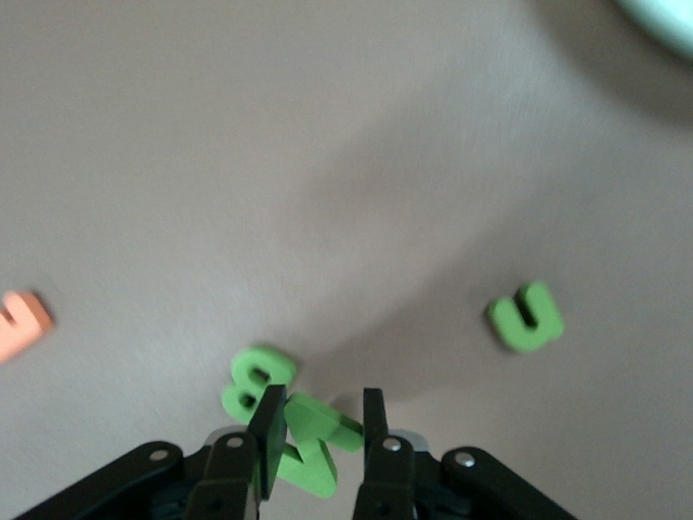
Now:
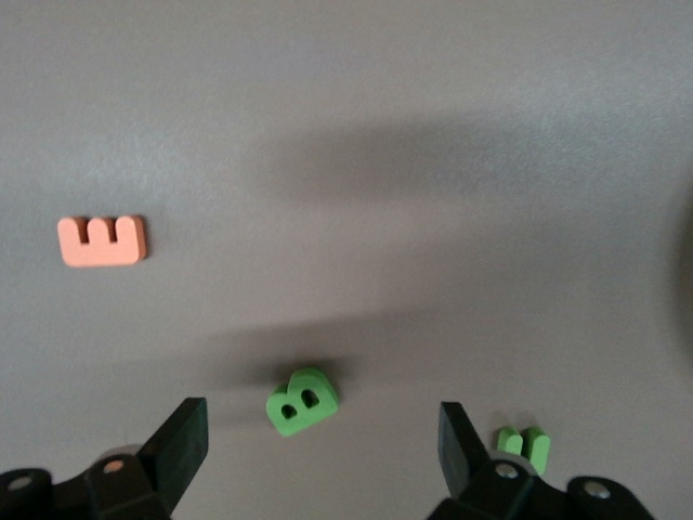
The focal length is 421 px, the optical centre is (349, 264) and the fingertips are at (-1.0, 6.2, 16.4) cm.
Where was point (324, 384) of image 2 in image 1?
[272, 356]
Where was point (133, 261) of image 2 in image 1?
[40, 334]
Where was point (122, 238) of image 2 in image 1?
[17, 316]
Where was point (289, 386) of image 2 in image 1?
[233, 370]
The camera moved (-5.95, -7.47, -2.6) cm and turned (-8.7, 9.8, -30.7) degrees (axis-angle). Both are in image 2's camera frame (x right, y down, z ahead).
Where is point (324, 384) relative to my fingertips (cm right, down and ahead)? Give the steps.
Match in image 1: (272, 356)
Lens distortion: small
With the camera's turn undone = (272, 356) rotated by (8.7, -9.8, 30.7) degrees = (178, 223)
Shift in y = 223 − 384 = -161 px
Pixels from centre = 223 − 264 = -41 px
Depth = (focal length × move down − pixels from centre × move ahead) ÷ shift = (421 × (-7.47) − (-41) × (-2.6)) ÷ (-161) = (-3144.87 − 106.6) ÷ (-161) = -3251.47 ÷ (-161) = 20.2 cm
Right of the camera = (x − centre x) × depth ÷ focal length = (324 − 349) × 20.2 ÷ 421 = -1.2 cm
Down from the camera = (y − centre y) × depth ÷ focal length = (384 − 264) × 20.2 ÷ 421 = 5.8 cm
Offset = (right, down, depth) − fingertips = (-1.2, 5.8, 20.2) − (-1.0, 6.2, 16.4) = (-0.2, -0.4, 3.8) cm
Between the fingers? no
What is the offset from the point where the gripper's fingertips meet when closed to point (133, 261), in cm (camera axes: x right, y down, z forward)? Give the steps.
Match in image 1: (40, 334)
Lens distortion: small
With the camera's turn undone = (40, 334) rotated by (8.7, -9.8, 30.7) degrees = (-65, 60)
Shift in y = 60 − 261 = -201 px
Pixels from centre = 60 − 264 = -204 px
Depth = (focal length × move down − pixels from centre × move ahead) ÷ shift = (421 × (-7.47) − (-204) × (-2.6)) ÷ (-201) = (-3144.87 − 530.4) ÷ (-201) = -3675.27 ÷ (-201) = 18.3 cm
Right of the camera = (x − centre x) × depth ÷ focal length = (133 − 349) × 18.3 ÷ 421 = -9.4 cm
Down from the camera = (y − centre y) × depth ÷ focal length = (261 − 264) × 18.3 ÷ 421 = -0.1 cm
Offset = (right, down, depth) − fingertips = (-9.4, -0.1, 18.3) − (-1.0, 6.2, 16.4) = (-8.4, -6.3, 1.9) cm
Between the fingers? no
